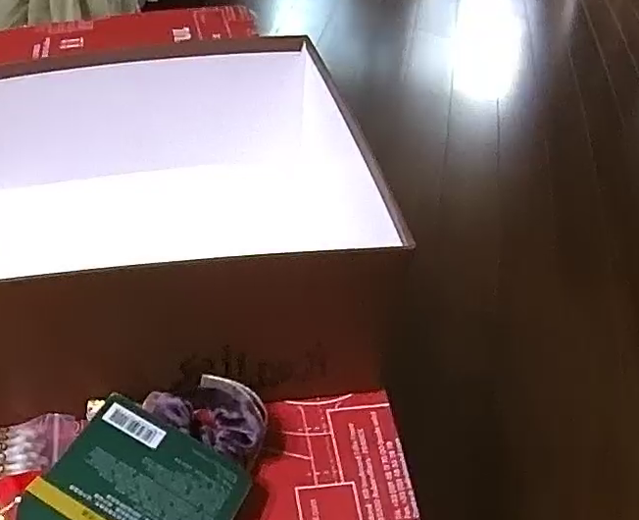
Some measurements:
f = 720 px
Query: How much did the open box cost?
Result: I can't tell its price from a photo.
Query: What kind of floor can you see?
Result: A dark, shiny wooden floor.
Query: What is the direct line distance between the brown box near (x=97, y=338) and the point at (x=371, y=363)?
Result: around 16.1 cm
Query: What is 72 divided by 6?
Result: 72 divided by 6 is 12.
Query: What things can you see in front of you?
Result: I can see an open brown box with a white inside, a green packet with a barcode, a purple scrunchie, cotton swabs in a clear bag, and a red printed surface under them.
